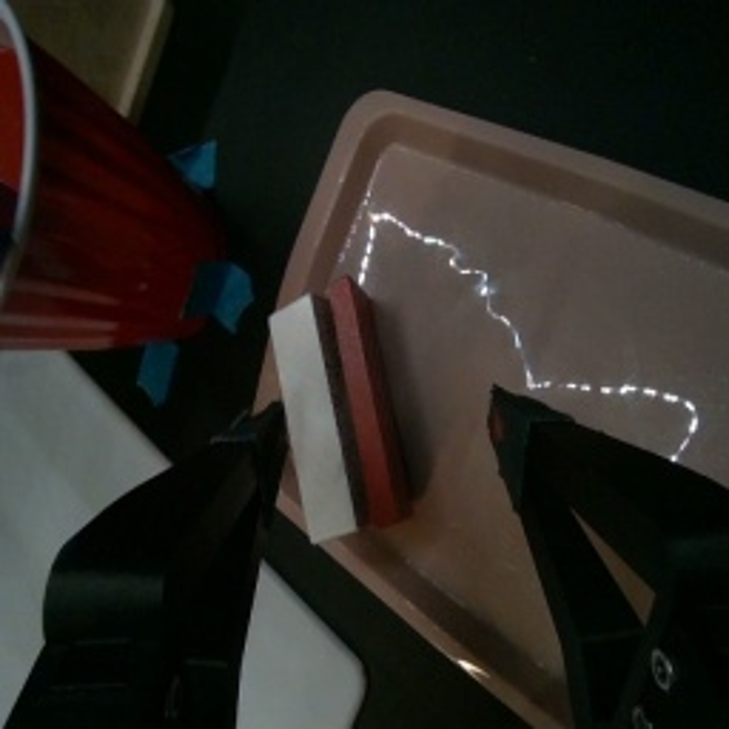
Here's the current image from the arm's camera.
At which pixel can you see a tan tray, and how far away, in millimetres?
585,257, 163 millimeters

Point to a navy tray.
no navy tray visible

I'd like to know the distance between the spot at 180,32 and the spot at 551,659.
~305 millimeters

